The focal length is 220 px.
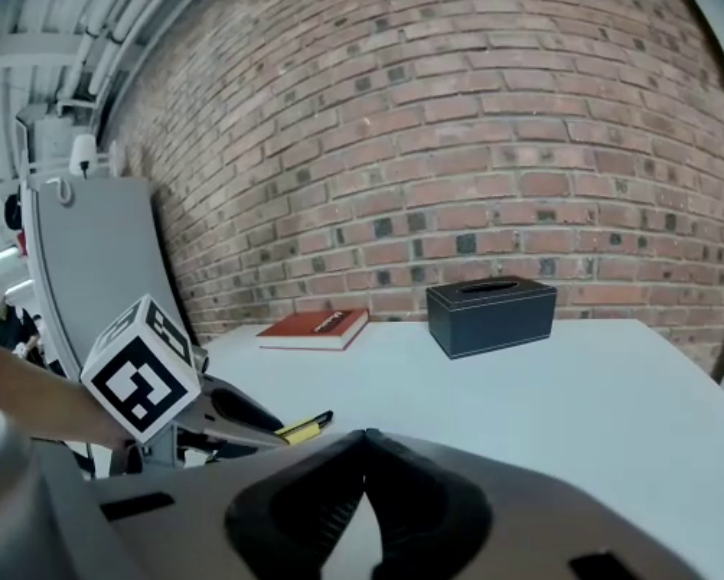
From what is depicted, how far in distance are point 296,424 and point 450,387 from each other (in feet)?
0.66

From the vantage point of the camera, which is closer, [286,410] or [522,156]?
[286,410]

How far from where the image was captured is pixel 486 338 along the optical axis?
305mm

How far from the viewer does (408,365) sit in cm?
32.9

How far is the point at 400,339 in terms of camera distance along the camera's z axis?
1.394 feet

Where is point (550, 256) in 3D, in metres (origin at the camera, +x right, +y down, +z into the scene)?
(0.386, -0.082, 0.367)

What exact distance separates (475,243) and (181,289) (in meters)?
1.19

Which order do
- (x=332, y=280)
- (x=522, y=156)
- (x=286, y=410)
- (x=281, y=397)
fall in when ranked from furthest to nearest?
(x=332, y=280), (x=522, y=156), (x=281, y=397), (x=286, y=410)

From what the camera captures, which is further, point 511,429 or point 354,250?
point 354,250

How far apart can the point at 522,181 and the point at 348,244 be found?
403 millimetres

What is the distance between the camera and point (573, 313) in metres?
0.37

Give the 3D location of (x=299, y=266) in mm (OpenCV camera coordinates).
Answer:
(-173, -68, 597)

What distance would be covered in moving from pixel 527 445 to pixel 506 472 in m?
0.16

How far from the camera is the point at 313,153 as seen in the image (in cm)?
49.6

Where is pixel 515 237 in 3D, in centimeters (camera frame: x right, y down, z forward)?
(31.0, -11.5, 38.9)

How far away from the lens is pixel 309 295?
611mm

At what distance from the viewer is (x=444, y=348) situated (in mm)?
334

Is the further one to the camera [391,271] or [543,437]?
[391,271]

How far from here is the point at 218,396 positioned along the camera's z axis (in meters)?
0.19

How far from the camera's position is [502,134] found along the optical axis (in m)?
0.35

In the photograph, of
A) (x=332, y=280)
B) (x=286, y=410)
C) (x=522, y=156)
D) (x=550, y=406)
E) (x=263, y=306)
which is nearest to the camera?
(x=550, y=406)

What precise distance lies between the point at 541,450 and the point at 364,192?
532 millimetres

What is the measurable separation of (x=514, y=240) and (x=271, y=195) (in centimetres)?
60.3
